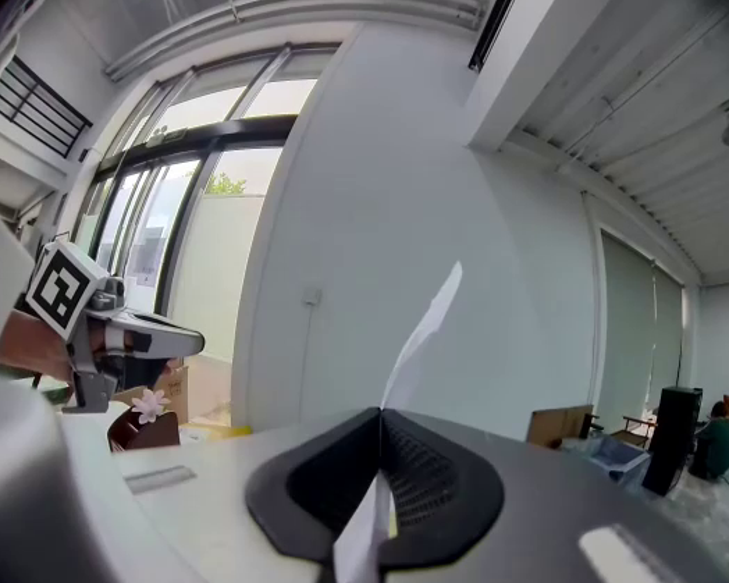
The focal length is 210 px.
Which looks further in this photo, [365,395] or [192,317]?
[192,317]

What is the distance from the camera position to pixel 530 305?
3.349 ft

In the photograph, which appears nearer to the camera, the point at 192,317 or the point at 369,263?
the point at 369,263

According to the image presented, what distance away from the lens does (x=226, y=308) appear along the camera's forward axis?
51.94 inches

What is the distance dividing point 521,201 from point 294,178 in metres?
1.437

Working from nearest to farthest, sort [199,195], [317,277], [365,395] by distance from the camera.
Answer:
[365,395] → [317,277] → [199,195]

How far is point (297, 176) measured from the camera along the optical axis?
1.158 metres

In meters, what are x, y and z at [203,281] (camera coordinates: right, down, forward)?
(-1.177, -0.087, 1.359)

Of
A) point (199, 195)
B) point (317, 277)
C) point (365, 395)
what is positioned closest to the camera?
point (365, 395)

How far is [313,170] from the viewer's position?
1160mm

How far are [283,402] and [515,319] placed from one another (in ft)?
4.379

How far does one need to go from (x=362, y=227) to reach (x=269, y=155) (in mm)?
1199

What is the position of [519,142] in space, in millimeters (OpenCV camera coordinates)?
(1048, -1070, 1084)

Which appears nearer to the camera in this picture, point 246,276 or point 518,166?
point 246,276

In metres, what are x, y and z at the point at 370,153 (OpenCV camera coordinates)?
(0.026, -0.840, 1.170)

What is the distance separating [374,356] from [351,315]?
0.234m

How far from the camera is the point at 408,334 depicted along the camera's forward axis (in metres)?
0.999

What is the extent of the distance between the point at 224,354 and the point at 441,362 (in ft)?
4.521

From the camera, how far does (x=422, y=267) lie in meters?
1.051

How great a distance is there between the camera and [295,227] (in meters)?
1.102

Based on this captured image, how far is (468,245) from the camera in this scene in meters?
1.071

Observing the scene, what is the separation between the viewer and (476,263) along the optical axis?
1054mm

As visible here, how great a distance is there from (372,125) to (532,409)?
2.067 metres
